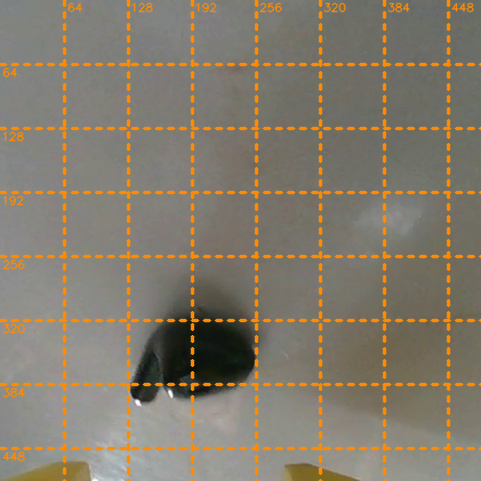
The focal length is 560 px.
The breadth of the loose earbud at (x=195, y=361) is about 1.5 centimeters.
